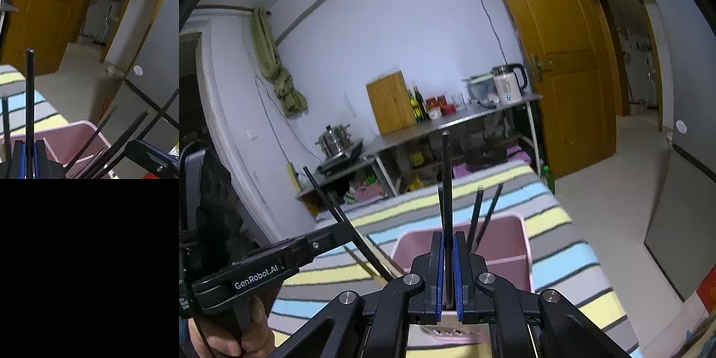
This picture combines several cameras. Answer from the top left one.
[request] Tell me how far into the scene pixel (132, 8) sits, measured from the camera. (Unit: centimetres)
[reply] 273.9 cm
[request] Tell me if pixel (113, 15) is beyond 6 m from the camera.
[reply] no
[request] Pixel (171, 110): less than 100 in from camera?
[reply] yes
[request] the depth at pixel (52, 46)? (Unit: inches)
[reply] 75.0 in
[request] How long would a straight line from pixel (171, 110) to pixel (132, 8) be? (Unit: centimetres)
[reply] 217.6 cm
